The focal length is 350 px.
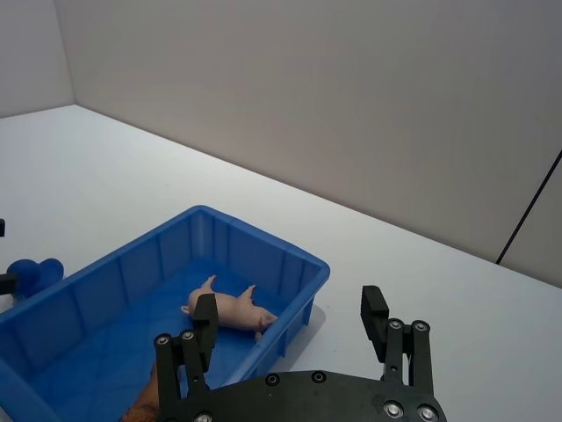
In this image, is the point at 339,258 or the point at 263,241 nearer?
the point at 263,241

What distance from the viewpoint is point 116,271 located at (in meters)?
0.325

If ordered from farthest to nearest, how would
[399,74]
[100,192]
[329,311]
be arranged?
1. [100,192]
2. [399,74]
3. [329,311]

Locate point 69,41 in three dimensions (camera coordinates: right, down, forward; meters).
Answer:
(-0.485, -0.393, 0.794)

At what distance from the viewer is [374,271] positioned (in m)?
0.452

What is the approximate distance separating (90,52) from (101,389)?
2.479ft

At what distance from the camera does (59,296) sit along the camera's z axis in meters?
0.282

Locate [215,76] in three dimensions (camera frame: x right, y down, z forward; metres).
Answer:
(-0.115, -0.244, 0.621)

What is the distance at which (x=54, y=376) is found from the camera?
11.35 inches

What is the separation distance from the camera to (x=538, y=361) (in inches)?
14.06

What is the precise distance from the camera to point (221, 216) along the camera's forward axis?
39.3 cm

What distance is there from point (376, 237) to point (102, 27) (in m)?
0.700

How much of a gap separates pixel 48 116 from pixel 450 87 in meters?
0.840

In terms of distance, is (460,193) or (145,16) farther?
(145,16)

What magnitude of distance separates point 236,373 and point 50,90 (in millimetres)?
883

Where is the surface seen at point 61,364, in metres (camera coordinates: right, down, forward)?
(-0.190, 0.133, 0.297)

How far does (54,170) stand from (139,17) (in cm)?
33.1

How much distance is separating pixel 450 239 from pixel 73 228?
0.542 m

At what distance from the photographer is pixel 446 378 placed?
33.0 centimetres

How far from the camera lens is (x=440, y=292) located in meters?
0.431

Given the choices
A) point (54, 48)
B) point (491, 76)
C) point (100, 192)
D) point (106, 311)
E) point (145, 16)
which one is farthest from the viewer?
point (54, 48)

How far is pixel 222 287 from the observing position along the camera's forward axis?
1.294 feet

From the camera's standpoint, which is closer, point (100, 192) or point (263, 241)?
point (263, 241)
